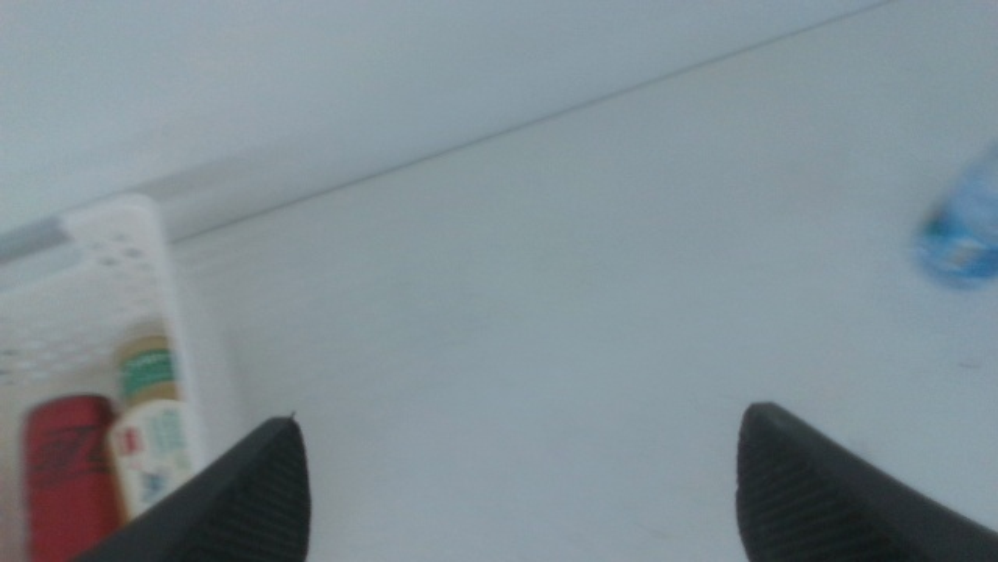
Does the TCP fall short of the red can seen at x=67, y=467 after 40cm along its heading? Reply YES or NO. NO.
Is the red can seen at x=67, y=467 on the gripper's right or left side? Left.
